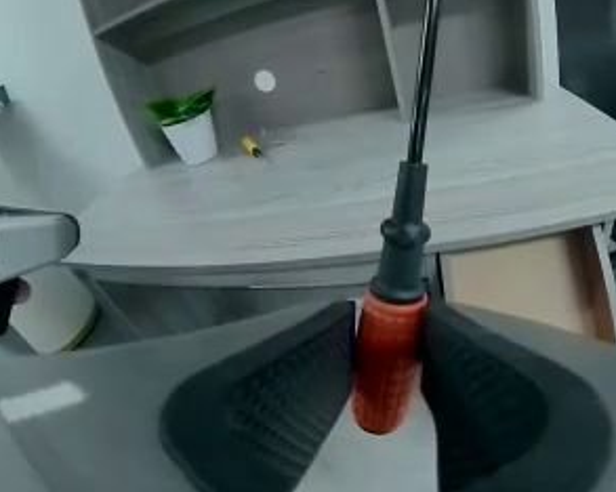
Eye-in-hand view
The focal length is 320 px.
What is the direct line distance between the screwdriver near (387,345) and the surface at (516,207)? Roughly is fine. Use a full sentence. Measured point to point, the screwdriver near (387,345) and the surface at (516,207) are 0.25 meters apart.
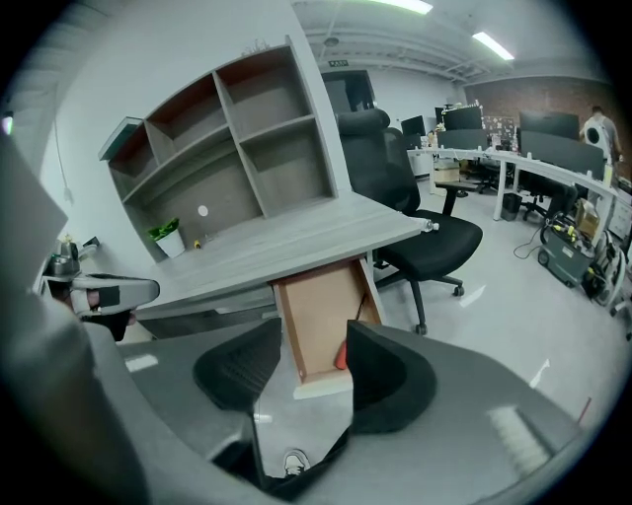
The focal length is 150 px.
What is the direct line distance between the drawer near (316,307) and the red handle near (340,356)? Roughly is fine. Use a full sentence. Measured point to point, the drawer near (316,307) and the red handle near (340,356) are 0.12 meters apart.
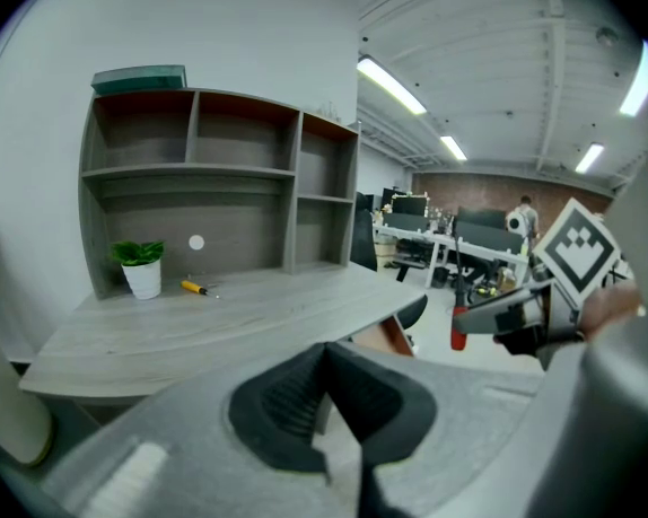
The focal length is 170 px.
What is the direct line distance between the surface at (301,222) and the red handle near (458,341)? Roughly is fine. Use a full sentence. Measured point to point, the surface at (301,222) and the red handle near (458,341) are 0.64 meters apart.
